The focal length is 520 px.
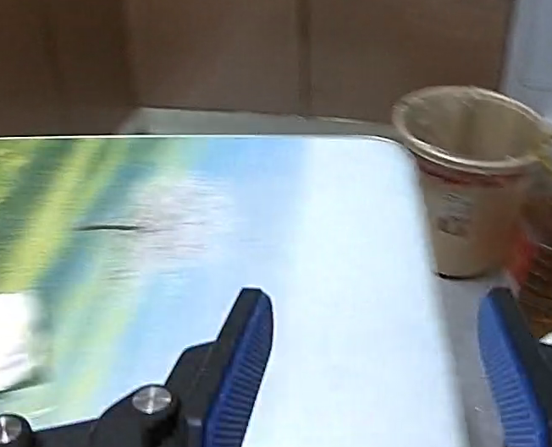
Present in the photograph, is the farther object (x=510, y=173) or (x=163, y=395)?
(x=510, y=173)

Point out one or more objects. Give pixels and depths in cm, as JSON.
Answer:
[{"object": "table", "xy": [181, 236], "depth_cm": 37.0}]

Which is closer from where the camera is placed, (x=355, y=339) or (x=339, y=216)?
(x=355, y=339)

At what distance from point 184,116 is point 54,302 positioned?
3.375 ft

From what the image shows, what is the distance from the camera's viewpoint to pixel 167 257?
0.356m

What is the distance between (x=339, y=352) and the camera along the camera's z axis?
28.6 cm

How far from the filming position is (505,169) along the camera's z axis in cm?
71.8

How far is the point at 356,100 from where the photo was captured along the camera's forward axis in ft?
3.837

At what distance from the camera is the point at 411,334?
0.291 m

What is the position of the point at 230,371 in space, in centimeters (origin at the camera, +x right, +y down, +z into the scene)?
(-0.9, 2.7, 9.1)

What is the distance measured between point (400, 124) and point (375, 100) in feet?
1.181

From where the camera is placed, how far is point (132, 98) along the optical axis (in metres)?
1.271

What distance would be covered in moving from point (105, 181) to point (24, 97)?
580 millimetres

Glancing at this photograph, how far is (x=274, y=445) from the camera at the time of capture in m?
0.246

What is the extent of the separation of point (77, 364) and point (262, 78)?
99.5 cm

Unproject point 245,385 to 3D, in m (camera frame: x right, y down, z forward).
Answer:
(-0.007, 0.031, 0.098)

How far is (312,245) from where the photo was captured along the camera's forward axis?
0.355m

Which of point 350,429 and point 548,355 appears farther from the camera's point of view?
point 350,429
